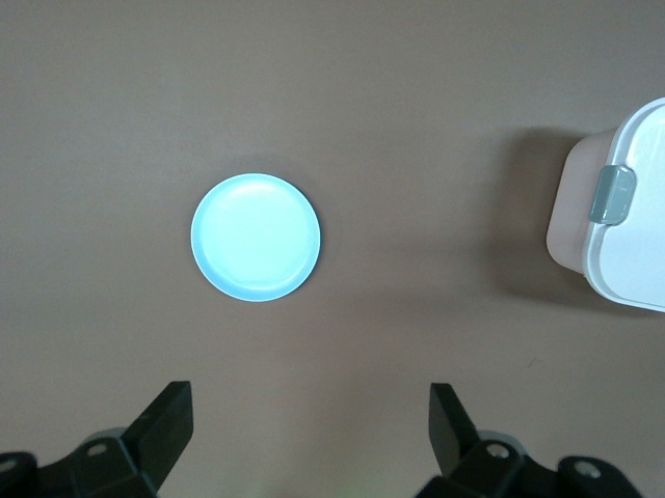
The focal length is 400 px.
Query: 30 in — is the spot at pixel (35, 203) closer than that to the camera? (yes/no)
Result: Yes.
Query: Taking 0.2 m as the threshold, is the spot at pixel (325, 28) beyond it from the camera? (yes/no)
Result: Yes.
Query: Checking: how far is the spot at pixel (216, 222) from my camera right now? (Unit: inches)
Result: Estimated at 23.2 in.
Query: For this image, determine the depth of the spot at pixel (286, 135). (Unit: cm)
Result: Roughly 57.5 cm.
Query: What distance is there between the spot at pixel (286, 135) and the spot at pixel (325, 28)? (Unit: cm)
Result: Looks like 15.6 cm.
